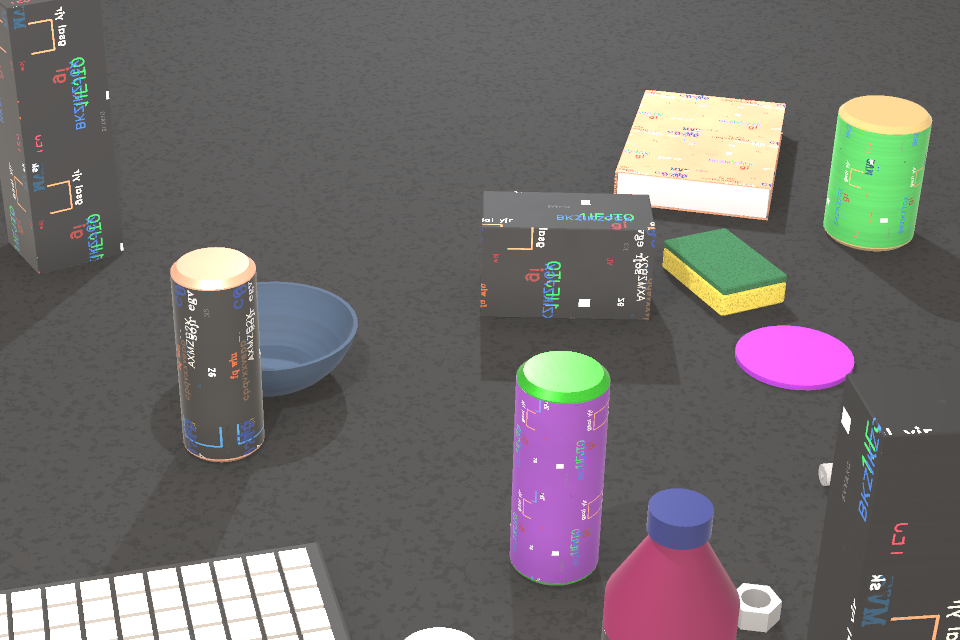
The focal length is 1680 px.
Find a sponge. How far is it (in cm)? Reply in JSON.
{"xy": [724, 271], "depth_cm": 128.9}
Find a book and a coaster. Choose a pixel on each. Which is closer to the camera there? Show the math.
Book: pixel (703, 154), depth ~ 146.9 cm
Coaster: pixel (794, 357), depth ~ 121.9 cm
Depths: 121.9 < 146.9
Closer to the camera: coaster
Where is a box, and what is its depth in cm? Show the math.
Pixel: (566, 255)
Edge pixels: (481, 253), (653, 257)
Size in pixels = sqrt((653 - 481)**2 + (257 - 253)**2) = 172 px
Real size ~ 12.7 cm
Distance from the camera = focal length * real size / size in pixels = 1680 * 12.7 / 172 = 124.0 cm
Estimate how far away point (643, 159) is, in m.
1.457
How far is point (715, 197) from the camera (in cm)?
142.8
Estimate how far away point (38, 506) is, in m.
1.049
